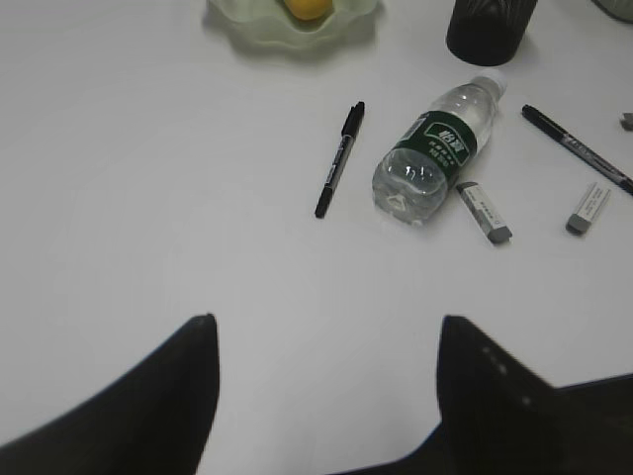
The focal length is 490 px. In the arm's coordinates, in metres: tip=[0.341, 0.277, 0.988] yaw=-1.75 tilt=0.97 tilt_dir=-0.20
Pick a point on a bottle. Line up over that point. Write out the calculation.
Bottle: at (413, 177)
Where the gripper would land: (308, 473)
Gap right in the image ~ 0.078 m
Gap up in the image ~ 0.199 m
Image right, in the arm's axes = (cos(yaw), sin(yaw)) = (cos(-1.75), sin(-1.75)) = (-0.178, -0.984)
Image up, in the arm's axes = (-sin(yaw), cos(yaw)) = (0.984, -0.178)
Move = gap right * image right + gap up * image up = 0.078 * (-0.178, -0.984) + 0.199 * (0.984, -0.178) = (0.182, -0.112) m
Target = tip + move = (0.341, 0.277) + (0.182, -0.112) = (0.523, 0.165) m
Distance to move = sqrt(0.182**2 + (-0.112)**2) = 0.214 m
Lined up already (within 0.02 m)? 0.214 >= 0.02, so no
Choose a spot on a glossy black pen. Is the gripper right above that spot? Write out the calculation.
Glossy black pen: at (352, 124)
Where the gripper would land: (308, 473)
Gap right in the image ~ 0.037 m
Gap up in the image ~ 0.292 m
Image right, in the arm's axes = (cos(yaw), sin(yaw)) = (cos(-1.75), sin(-1.75)) = (-0.178, -0.984)
Image up, in the arm's axes = (-sin(yaw), cos(yaw)) = (0.984, -0.178)
Move = gap right * image right + gap up * image up = 0.037 * (-0.178, -0.984) + 0.292 * (0.984, -0.178) = (0.281, -0.088) m
Target = tip + move = (0.341, 0.277) + (0.281, -0.088) = (0.622, 0.189) m
Distance to move = sqrt(0.281**2 + (-0.088)**2) = 0.294 m
Lined up (within 0.02 m)? 0.294 >= 0.02, so no
